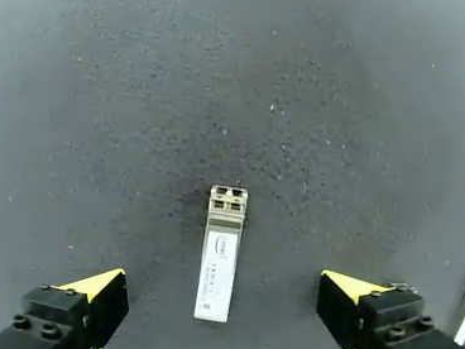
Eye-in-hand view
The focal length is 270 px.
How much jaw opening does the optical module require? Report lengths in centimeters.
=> Just about 1.4 cm.
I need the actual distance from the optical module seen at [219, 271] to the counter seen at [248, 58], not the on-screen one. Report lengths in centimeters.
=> About 9.2 cm, straight-line.
